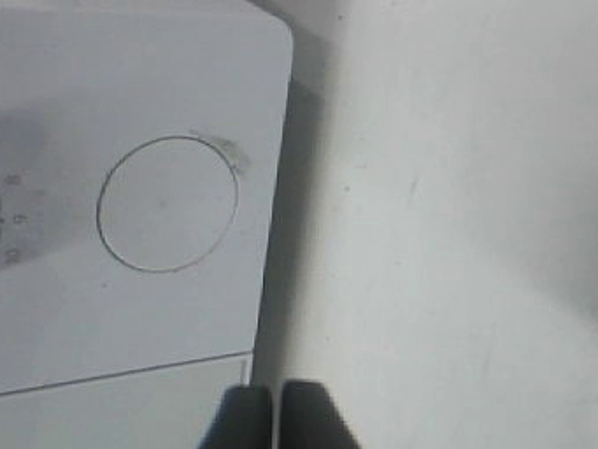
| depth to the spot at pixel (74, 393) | 21.7 centimetres |
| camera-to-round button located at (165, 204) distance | 20.7 centimetres |
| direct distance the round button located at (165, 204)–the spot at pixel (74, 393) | 5.4 centimetres |
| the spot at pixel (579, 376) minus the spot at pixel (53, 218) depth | -4.0 centimetres |
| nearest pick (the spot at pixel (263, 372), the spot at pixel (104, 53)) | the spot at pixel (104, 53) |
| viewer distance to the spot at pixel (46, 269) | 19.9 centimetres |
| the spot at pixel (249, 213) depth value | 22.0 centimetres |
